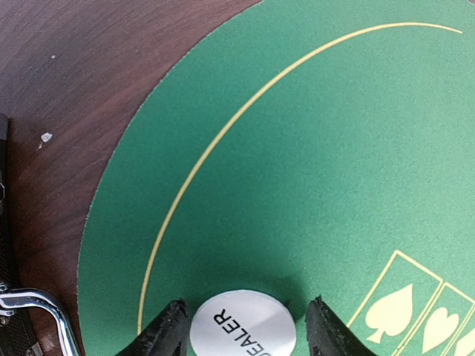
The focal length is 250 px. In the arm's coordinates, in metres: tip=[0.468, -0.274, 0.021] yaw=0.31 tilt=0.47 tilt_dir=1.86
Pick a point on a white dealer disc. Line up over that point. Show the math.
White dealer disc: pixel (240, 322)
Spot straight below the gripper: (246, 312)
Error right in the picture ≈ -0.002 m
Error up in the picture ≈ -0.004 m
Picture right, in the arm's axes = (cos(yaw), sin(yaw)) = (cos(0.31), sin(0.31)) = (0.952, 0.305)
Picture up, in the arm's axes = (-sin(yaw), cos(yaw)) = (-0.305, 0.952)
Move = error right × picture right + error up × picture up = -0.002 × (0.952, 0.305) + (-0.004) × (-0.305, 0.952) = (-0.001, -0.004) m
New position = tip + move = (0.468, -0.274) + (-0.001, -0.004) = (0.467, -0.278) m
Length of the move = √((-0.001)² + (-0.004)²) = 0.004 m
Lined up before the move (within 0.02 m)? 0.004 < 0.02, so yes
